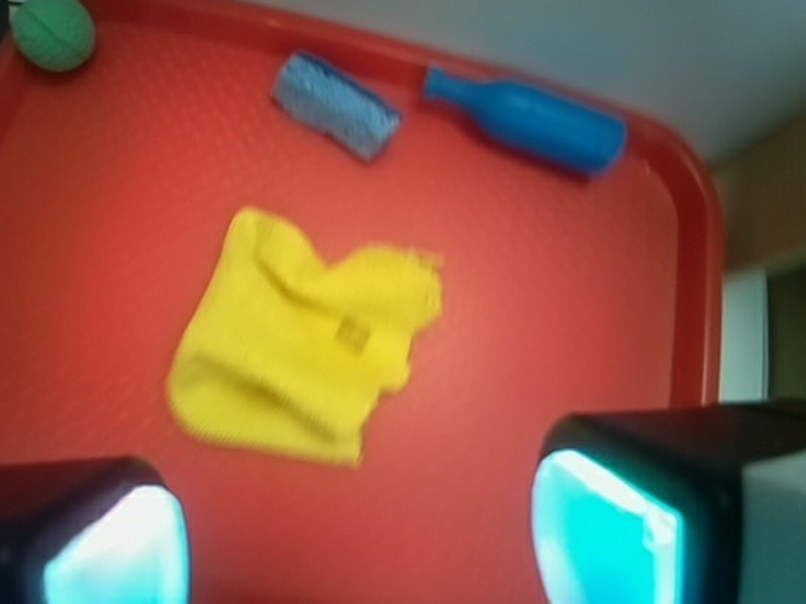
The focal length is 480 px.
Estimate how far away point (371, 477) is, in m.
0.231
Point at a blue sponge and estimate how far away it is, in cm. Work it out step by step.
Pixel: (338, 104)
Endpoints: (279, 71), (387, 140)
Span in pixels = sqrt((387 - 279)^2 + (140 - 71)^2) = 128 px
Real span ≈ 7.0 cm
Distance = focal length * real span / span in pixels = 480 * 7.0 / 128 = 26.2 cm
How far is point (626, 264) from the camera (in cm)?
26.8
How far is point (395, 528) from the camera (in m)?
0.227
